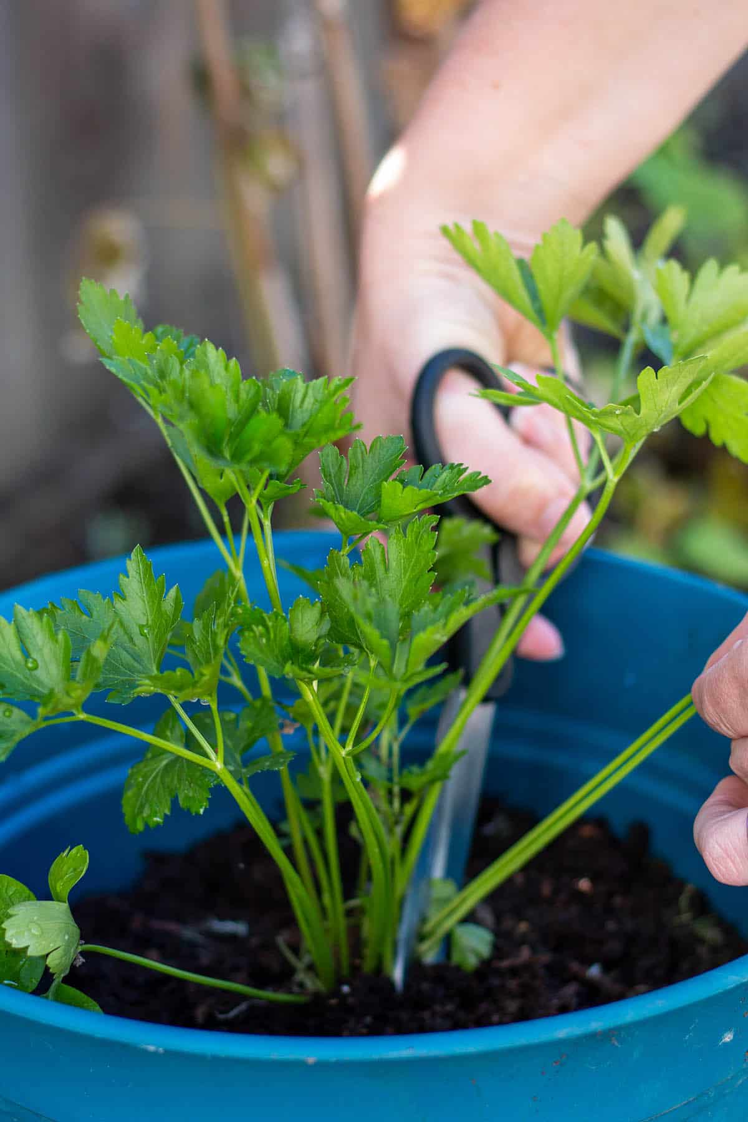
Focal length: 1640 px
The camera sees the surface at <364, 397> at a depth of 0.607 meters.
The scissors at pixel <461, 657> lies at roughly 0.527 meters from the camera.
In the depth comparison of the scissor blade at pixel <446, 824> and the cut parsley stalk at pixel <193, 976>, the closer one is the cut parsley stalk.
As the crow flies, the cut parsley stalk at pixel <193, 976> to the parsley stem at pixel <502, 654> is 0.130 meters.
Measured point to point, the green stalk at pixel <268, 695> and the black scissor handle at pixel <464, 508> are 0.114 meters apart.
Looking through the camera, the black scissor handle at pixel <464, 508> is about 0.549 meters away.
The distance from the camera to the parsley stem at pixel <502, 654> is 0.494 meters.
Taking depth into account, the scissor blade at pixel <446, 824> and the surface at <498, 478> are 0.117 meters apart.
